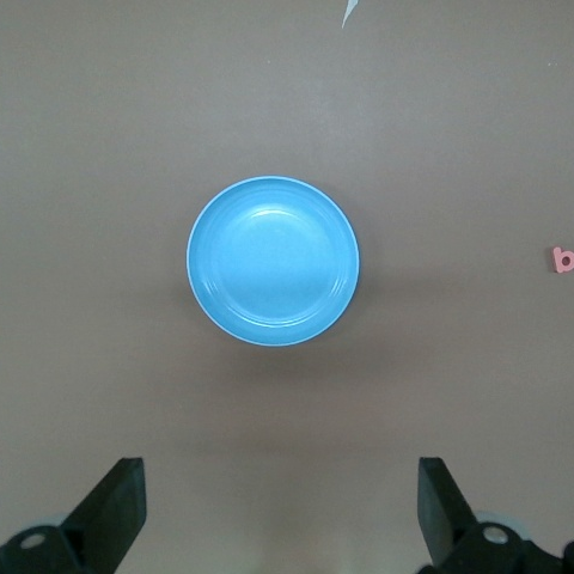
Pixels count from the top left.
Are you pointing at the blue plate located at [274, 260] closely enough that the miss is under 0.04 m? no
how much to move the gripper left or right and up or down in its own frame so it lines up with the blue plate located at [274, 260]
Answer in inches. left: 1.4 in, then up: 2.6 in
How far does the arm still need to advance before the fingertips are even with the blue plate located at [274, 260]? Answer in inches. about 15.3 in
